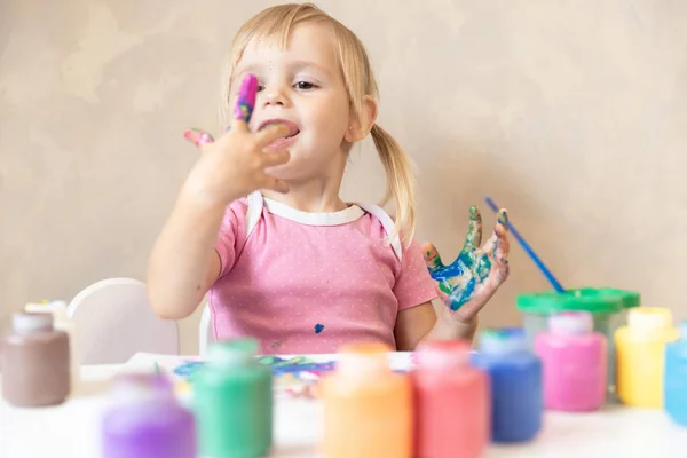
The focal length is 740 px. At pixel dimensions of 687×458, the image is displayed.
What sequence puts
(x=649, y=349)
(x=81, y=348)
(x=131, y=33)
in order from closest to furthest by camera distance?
1. (x=649, y=349)
2. (x=81, y=348)
3. (x=131, y=33)

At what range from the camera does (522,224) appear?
1277 millimetres

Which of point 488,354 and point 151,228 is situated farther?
point 151,228

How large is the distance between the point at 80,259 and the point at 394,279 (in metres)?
0.53

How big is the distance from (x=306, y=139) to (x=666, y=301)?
69cm

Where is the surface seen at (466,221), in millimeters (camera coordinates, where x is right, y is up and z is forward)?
(210, 13, 1272)

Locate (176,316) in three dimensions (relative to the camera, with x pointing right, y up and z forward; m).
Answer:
(-0.19, -0.10, 0.85)

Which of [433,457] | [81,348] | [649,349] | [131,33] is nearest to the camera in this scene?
[433,457]

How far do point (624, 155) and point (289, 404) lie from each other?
0.88 meters

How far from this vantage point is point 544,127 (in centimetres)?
127

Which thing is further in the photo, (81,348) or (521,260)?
(521,260)

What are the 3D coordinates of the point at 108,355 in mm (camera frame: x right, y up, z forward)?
(-326, -175, 1033)

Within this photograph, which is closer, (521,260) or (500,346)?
(500,346)

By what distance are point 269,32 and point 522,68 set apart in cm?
46

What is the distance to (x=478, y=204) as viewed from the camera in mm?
1275

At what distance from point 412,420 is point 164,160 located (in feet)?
2.89

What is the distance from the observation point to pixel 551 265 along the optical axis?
4.18 feet

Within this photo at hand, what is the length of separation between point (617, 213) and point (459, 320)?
397 millimetres

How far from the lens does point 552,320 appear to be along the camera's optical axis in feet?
1.99

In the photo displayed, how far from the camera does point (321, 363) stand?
29.6 inches

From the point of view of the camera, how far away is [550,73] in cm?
126

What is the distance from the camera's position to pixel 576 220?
1.28 metres

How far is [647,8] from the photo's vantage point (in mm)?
1248
